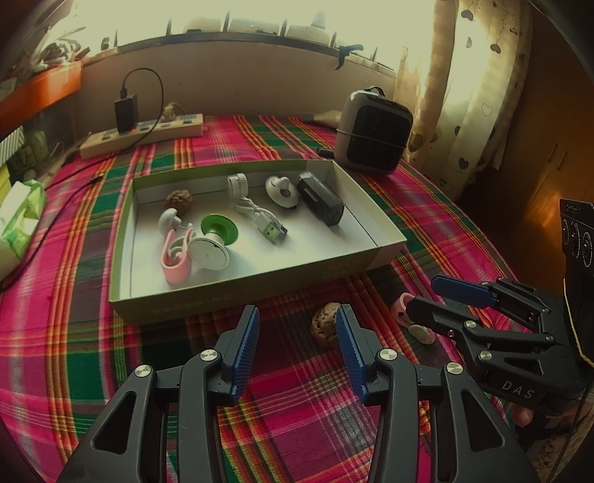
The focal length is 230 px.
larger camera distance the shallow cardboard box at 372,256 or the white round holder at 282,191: white round holder
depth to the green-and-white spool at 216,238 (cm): 16.5
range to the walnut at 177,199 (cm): 18.8
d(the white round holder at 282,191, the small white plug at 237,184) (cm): 4.7
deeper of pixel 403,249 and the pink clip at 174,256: pixel 403,249
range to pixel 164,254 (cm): 15.2
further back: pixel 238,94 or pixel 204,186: pixel 238,94
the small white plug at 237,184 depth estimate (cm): 21.9
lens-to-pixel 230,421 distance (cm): 10.6
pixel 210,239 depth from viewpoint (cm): 15.0
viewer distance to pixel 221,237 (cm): 16.8
